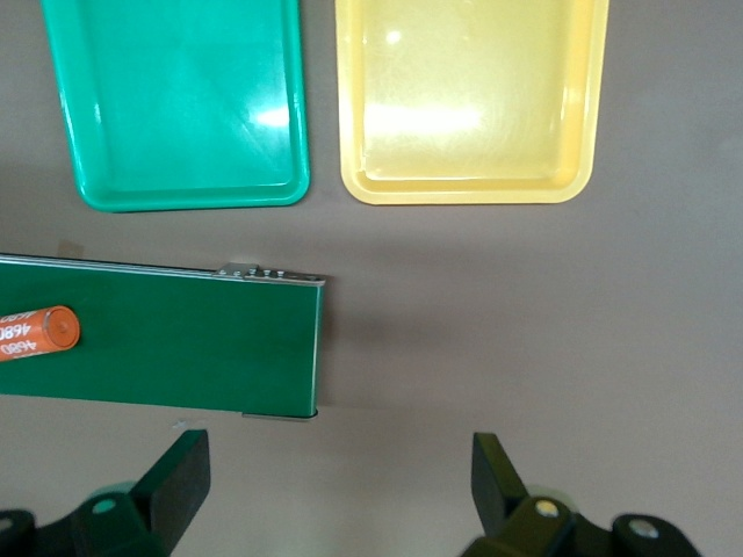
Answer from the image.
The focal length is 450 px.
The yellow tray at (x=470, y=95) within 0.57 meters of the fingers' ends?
Yes.

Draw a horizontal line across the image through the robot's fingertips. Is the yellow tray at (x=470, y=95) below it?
No.

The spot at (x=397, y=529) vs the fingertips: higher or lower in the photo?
Lower.

